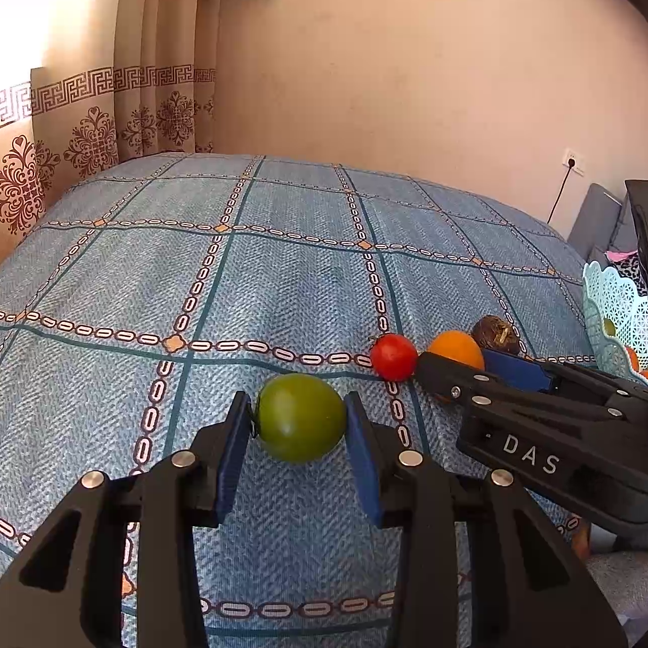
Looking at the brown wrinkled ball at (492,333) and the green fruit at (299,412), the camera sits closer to the green fruit.
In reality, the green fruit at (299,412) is 3.3 cm wide.
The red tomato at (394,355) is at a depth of 15.9 cm.
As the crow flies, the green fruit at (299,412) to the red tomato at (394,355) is 7.7 cm.
